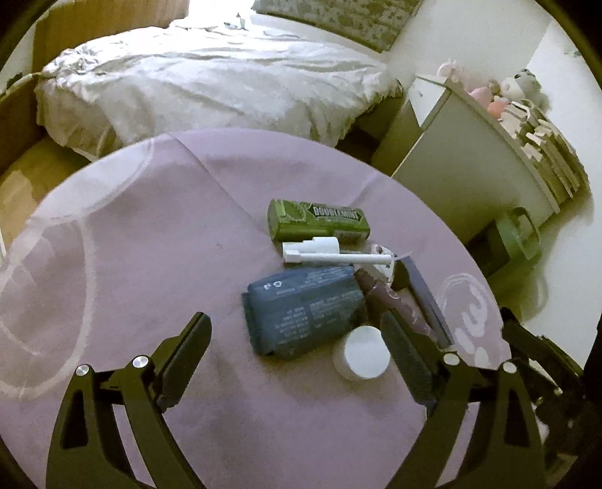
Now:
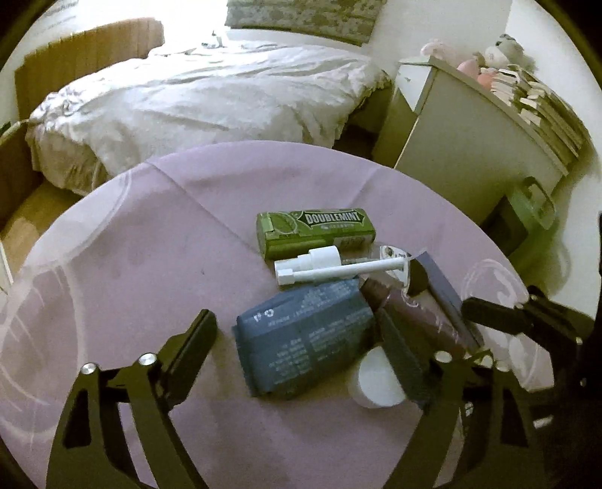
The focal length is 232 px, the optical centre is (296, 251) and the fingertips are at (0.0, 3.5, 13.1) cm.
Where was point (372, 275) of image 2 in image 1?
[363, 266]
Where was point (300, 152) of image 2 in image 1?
[309, 148]
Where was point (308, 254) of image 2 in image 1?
[312, 241]
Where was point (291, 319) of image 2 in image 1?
[296, 290]
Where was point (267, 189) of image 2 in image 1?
[278, 179]
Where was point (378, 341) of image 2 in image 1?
[366, 321]
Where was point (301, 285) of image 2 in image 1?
[303, 266]
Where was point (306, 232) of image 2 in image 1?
[312, 221]
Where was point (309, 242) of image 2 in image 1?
[313, 230]
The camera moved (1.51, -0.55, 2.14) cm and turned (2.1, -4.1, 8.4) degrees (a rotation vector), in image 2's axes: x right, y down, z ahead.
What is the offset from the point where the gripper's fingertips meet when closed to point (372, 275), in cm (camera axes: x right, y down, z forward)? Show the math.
Match in image 1: (363, 266)
Lens distortion: small
Corrected for the turn = (363, 266) rotated by (-2.1, 4.1, -8.4) degrees = (384, 264)
Shift in x = 384 - 372 = 12 px
Pixels from centre = 384 - 296 = 88 px
Depth = (focal length * move right - pixels from centre * move ahead) / shift = (232 * 1.51 - 88 * 2.14) / 12 = (350.32 - 188.32) / 12 = 162 / 12 = 13.5 cm
Right of the camera: about 4.6 cm
Down from the camera: about 1.5 cm
Offset = (right, down, depth) - fingertips = (4.6, 1.5, 13.5) - (0.0, 3.5, 13.1) = (4.6, -2.0, 0.4) cm
Is that point where the fingertips would close? no
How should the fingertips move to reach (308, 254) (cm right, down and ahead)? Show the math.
Match in image 1: (312, 241)
Lens distortion: small
Corrected for the turn = (312, 241) rotated by (-2.1, 4.1, -8.4) degrees = (328, 246)
Shift in x = 328 - 308 = 20 px
Pixels from centre = 328 - 296 = 32 px
Depth = (focal length * move right - pixels from centre * move ahead) / shift = (232 * 1.51 - 32 * 2.14) / 20 = (350.32 - 68.48) / 20 = 281.84 / 20 = 14.1 cm
Right of the camera = (x - centre x) * depth / focal length = (308 - 296) * 14.1 / 232 = 0.7 cm
Down from the camera = (y - centre y) * depth / focal length = (254 - 251) * 14.1 / 232 = 0.2 cm
Offset = (right, down, depth) - fingertips = (0.7, 0.2, 14.1) - (0.0, 3.5, 13.1) = (0.7, -3.3, 1.0) cm
Is that point where the fingertips would close? no
